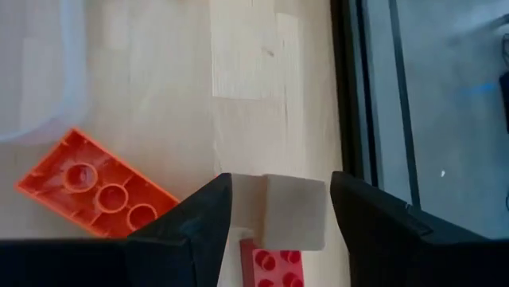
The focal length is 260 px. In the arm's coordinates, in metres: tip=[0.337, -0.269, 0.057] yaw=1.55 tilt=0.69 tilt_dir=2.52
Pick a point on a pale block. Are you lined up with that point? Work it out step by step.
Pale block: at (294, 211)
Where the gripper would land if it went straight down: (278, 188)
Offset right in the image ≈ 0.006 m
Offset up in the image ≈ -0.010 m
Image right, in the arm's axes = (cos(yaw), sin(yaw)) = (cos(1.55), sin(1.55)) = (0.021, 1.000)
Image up, in the arm's axes = (-sin(yaw), cos(yaw)) = (-1.000, 0.021)
Move = offset right × image right + offset up × image up = 0.006 × (0.021, 1.000) + (-0.010) × (-1.000, 0.021) = (0.010, 0.006) m
New position = tip + move = (0.337, -0.269) + (0.010, 0.006) = (0.347, -0.263) m
Length of the move = √(0.010² + 0.006²) = 0.012 m
Lined up (within 0.02 m)? 0.012 < 0.02, so yes
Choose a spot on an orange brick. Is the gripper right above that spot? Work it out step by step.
Orange brick: at (95, 187)
Where the gripper would land if it went straight down: (278, 188)
Offset right in the image ≈ -0.071 m
Offset up in the image ≈ 0.000 m
Image right, in the arm's axes = (cos(yaw), sin(yaw)) = (cos(1.55), sin(1.55)) = (0.021, 1.000)
Image up, in the arm's axes = (-sin(yaw), cos(yaw)) = (-1.000, 0.021)
Move = offset right × image right + offset up × image up = -0.071 × (0.021, 1.000) + 0.000 × (-1.000, 0.021) = (-0.001, -0.071) m
New position = tip + move = (0.337, -0.269) + (-0.001, -0.071) = (0.336, -0.340) m
Length of the move = √((-0.001)² + (-0.071)²) = 0.071 m
Lined up (within 0.02 m)? 0.071 ≥ 0.02, so no
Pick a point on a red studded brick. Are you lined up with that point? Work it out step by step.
Red studded brick: at (270, 263)
Where the gripper would land if it went straight down: (278, 188)
Offset right in the image ≈ 0.016 m (as if seen from straight overhead; perspective puts the point's pixel left of the landing spot)
Offset up in the image ≈ -0.041 m
Image right, in the arm's axes = (cos(yaw), sin(yaw)) = (cos(1.55), sin(1.55)) = (0.021, 1.000)
Image up, in the arm's axes = (-sin(yaw), cos(yaw)) = (-1.000, 0.021)
Move = offset right × image right + offset up × image up = 0.016 × (0.021, 1.000) + (-0.041) × (-1.000, 0.021) = (0.041, 0.015) m
New position = tip + move = (0.337, -0.269) + (0.041, 0.015) = (0.378, -0.254) m
Length of the move = √(0.041² + 0.015²) = 0.044 m
Lined up (within 0.02 m)? 0.044 ≥ 0.02, so no
